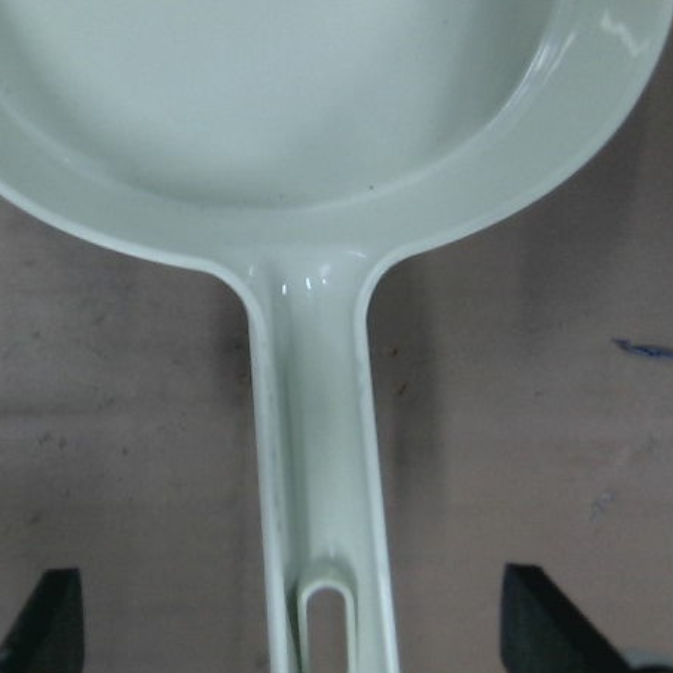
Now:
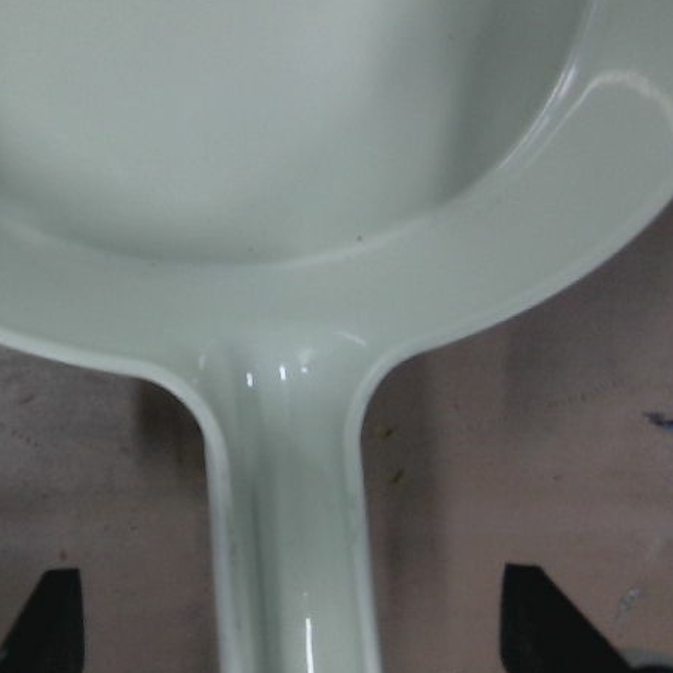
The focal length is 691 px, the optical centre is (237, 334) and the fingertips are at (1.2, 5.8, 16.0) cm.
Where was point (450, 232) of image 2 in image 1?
[445, 179]
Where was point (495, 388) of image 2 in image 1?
[485, 315]
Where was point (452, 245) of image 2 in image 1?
[445, 189]
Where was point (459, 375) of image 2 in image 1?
[455, 304]
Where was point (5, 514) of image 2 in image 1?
[78, 415]
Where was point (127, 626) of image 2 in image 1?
[175, 513]
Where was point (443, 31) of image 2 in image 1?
[439, 18]
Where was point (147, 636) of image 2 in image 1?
[192, 522]
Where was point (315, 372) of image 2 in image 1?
[332, 276]
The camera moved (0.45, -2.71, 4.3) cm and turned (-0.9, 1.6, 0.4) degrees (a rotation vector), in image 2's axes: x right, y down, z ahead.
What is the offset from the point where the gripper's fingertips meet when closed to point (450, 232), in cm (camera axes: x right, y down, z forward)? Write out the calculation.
In image 1: (445, 179)
Lens distortion: small
Without the rotation = (445, 179) rotated by (0.9, -1.6, -0.4) degrees = (424, 167)
Shift in y = 167 − 232 = -65 px
Pixels from centre = 167 − 334 = -167 px
Depth = (focal length × move down − pixels from centre × move ahead) ÷ shift = (691 × (-2.71) − (-167) × 4.3) ÷ (-65) = (-1872.61 − (-718.1)) ÷ (-65) = -1154.51 ÷ (-65) = 17.8 cm
Right of the camera = (x − centre x) × depth ÷ focal length = (450 − 237) × 17.8 ÷ 691 = 5.5 cm
Down from the camera = (y − centre y) × depth ÷ focal length = (232 − 334) × 17.8 ÷ 691 = -2.6 cm
From the fingertips = (right, down, depth) − fingertips = (5.5, -2.6, 17.8) − (1.2, 5.8, 16.0) = (4.3, -8.4, 1.8) cm
Is that point where the fingertips would close? no
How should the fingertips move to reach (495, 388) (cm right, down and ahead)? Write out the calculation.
In image 1: (485, 315)
Lens distortion: small
Without the rotation = (485, 315) rotated by (0.9, -1.6, -0.4) degrees = (463, 303)
Shift in y = 303 − 388 = -85 px
Pixels from centre = 303 − 334 = -31 px
Depth = (focal length × move down − pixels from centre × move ahead) ÷ shift = (691 × (-2.71) − (-31) × 4.3) ÷ (-85) = (-1872.61 − (-133.3)) ÷ (-85) = -1739.31 ÷ (-85) = 20.5 cm
Right of the camera = (x − centre x) × depth ÷ focal length = (495 − 237) × 20.5 ÷ 691 = 7.7 cm
Down from the camera = (y − centre y) × depth ÷ focal length = (388 − 334) × 20.5 ÷ 691 = 1.6 cm
From the fingertips = (right, down, depth) − fingertips = (7.7, 1.6, 20.5) − (1.2, 5.8, 16.0) = (6.5, -4.2, 4.5) cm
Is that point where the fingertips would close? no
